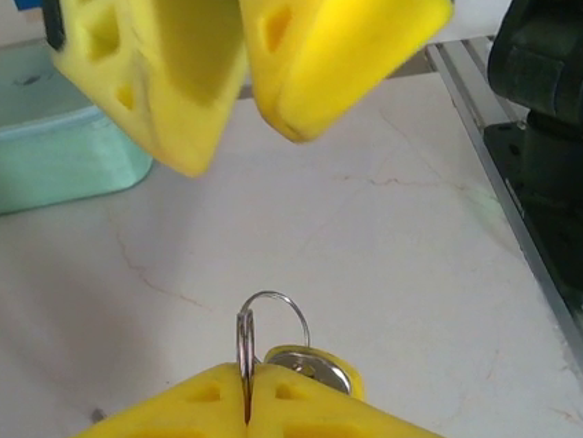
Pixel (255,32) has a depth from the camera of 8.3 cm.
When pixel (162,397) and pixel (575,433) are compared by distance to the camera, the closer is pixel (162,397).
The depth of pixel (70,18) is 10.4 cm.
